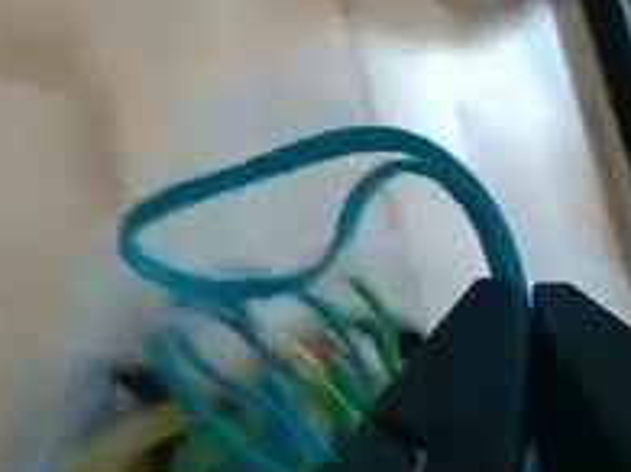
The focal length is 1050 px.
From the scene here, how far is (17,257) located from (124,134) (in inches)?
1.90

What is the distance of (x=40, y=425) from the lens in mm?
259

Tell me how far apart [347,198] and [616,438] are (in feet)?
0.857

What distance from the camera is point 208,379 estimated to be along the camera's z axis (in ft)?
0.777

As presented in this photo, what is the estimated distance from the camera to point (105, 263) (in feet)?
0.927

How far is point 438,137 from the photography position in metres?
0.371

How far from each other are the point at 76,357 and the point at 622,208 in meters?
0.242

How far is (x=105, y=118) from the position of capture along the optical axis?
29.6 cm

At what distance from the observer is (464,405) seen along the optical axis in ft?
0.251

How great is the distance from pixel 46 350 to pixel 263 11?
0.135 meters

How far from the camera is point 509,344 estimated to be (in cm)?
8.8

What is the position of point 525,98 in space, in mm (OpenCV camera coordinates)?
(84, -54, 408)

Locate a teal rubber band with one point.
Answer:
(283, 198)

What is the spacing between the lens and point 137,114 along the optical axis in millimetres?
302

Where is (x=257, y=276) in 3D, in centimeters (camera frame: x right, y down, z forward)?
(-1.5, 1.1, 30.7)
